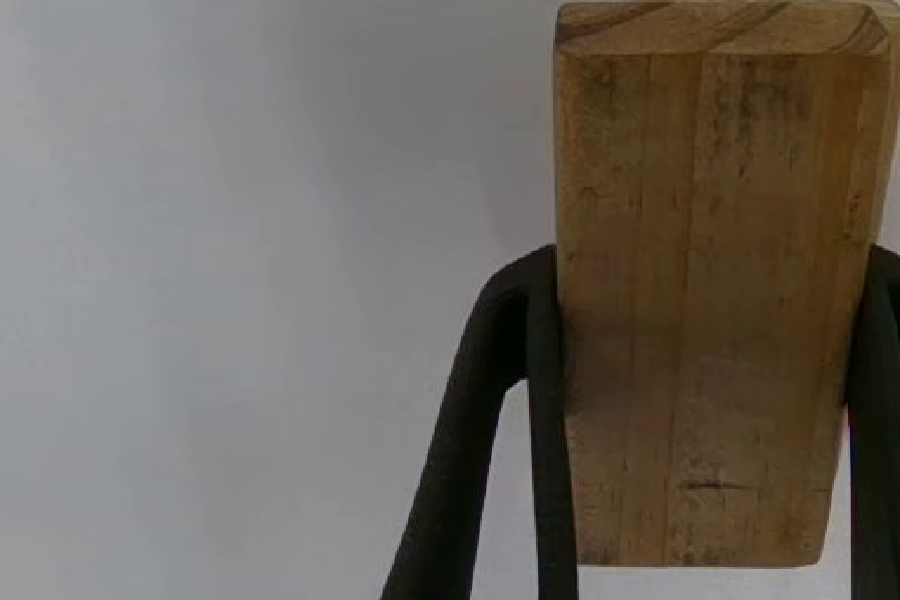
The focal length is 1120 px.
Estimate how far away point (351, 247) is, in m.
0.189
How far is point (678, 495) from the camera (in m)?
0.143
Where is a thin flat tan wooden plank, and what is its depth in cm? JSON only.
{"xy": [710, 273], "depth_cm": 12.7}
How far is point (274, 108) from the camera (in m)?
0.180
